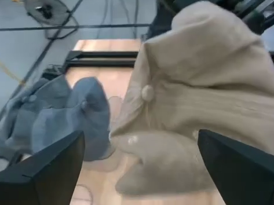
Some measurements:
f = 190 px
The grey hats at <60, 115> closer than 20 in to the fingertips?
Answer: Yes.
